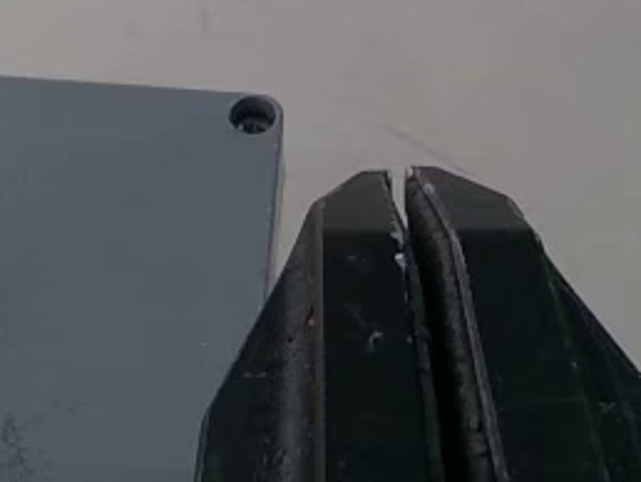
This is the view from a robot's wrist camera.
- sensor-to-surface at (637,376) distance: 0.07 m
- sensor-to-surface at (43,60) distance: 0.23 m
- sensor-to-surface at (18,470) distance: 0.12 m
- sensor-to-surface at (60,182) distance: 0.14 m
